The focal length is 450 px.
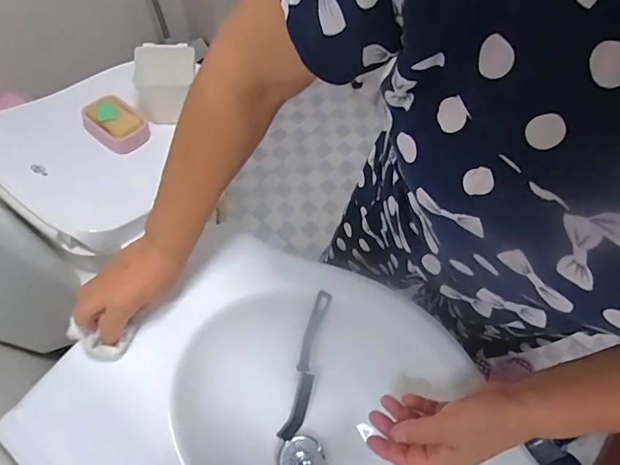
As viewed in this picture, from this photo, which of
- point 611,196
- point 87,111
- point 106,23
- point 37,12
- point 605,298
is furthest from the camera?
point 106,23

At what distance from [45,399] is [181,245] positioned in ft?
0.80

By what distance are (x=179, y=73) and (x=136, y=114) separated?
0.13 meters

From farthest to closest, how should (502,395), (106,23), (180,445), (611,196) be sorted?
1. (106,23)
2. (180,445)
3. (502,395)
4. (611,196)

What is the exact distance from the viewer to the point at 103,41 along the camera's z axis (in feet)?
4.88

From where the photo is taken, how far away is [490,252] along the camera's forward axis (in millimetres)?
320

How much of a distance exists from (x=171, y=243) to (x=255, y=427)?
0.885ft

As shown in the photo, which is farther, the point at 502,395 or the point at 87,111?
the point at 87,111

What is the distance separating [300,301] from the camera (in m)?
0.56

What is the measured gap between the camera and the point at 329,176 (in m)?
1.45

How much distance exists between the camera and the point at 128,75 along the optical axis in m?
0.99

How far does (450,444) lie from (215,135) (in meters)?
0.34

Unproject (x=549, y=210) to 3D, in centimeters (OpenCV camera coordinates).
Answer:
(14.4, -1.3, 26.7)

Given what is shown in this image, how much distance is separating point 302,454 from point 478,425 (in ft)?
0.92

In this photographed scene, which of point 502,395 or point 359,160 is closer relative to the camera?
point 502,395

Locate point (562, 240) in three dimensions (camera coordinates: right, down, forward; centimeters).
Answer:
(15.6, 0.5, 27.6)

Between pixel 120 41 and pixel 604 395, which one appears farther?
pixel 120 41

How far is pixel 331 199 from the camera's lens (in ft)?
4.78

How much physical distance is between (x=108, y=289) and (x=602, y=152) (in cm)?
44.8

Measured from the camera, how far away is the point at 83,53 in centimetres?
143.5

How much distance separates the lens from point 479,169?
0.878ft

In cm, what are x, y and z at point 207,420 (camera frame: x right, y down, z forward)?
(-12.6, 23.1, 54.7)

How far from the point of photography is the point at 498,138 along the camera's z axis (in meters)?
0.25
